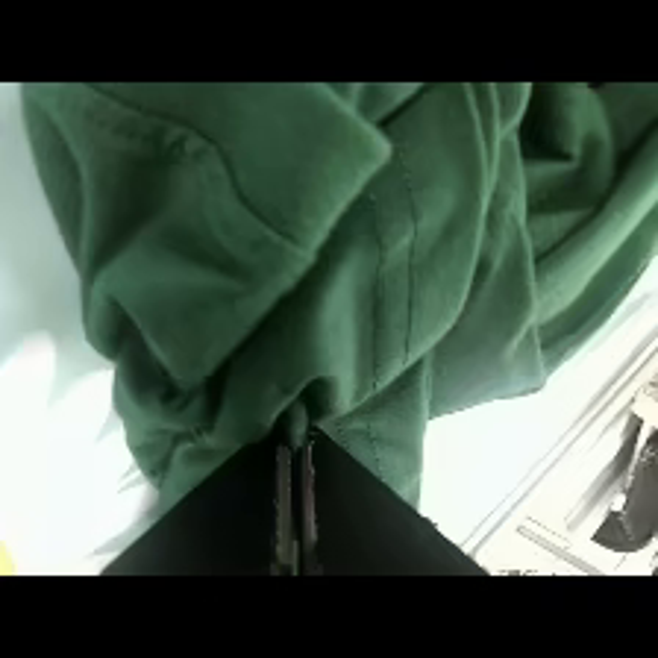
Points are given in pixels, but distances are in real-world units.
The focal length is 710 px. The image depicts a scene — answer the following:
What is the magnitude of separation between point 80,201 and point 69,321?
34mm

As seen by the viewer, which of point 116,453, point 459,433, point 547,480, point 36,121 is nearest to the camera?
point 36,121

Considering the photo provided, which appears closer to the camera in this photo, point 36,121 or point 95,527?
point 36,121

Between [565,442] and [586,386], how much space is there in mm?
41

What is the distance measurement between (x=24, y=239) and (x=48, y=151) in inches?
0.84

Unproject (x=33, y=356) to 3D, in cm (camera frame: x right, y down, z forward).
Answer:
(-5.7, 0.3, 14.7)

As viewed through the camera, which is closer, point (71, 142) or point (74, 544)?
point (71, 142)

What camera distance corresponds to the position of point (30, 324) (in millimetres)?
144

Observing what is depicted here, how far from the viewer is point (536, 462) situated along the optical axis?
1.387 feet

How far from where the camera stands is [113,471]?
0.176 m

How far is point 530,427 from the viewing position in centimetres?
38.9

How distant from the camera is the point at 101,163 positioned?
0.400 ft

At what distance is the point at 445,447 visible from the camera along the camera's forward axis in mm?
316

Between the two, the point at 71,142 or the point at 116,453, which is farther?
the point at 116,453

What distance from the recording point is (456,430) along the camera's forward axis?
0.318 meters

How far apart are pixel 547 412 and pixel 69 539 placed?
299 millimetres

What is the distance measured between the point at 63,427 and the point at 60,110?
0.239 ft

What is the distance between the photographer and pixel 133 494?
184mm

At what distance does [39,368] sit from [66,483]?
0.033 meters

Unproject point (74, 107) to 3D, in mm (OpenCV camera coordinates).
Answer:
(-39, -39, 118)

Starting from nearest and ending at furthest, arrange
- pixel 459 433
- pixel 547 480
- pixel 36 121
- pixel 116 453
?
pixel 36 121 → pixel 116 453 → pixel 459 433 → pixel 547 480

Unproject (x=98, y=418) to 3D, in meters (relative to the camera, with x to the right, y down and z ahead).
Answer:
(-0.049, 0.018, 0.166)

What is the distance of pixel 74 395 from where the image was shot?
0.159 m
